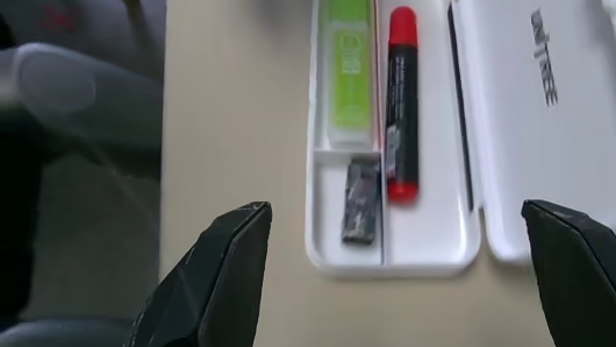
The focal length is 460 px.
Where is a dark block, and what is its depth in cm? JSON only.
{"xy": [362, 203], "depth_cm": 24.1}
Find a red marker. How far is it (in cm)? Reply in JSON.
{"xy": [401, 105], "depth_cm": 25.5}
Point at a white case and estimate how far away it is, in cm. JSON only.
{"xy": [401, 243], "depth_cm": 23.7}
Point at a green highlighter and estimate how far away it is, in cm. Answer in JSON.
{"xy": [348, 55], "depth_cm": 27.0}
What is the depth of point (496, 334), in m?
0.228
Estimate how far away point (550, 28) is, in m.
0.225
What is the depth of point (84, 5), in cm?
113.6
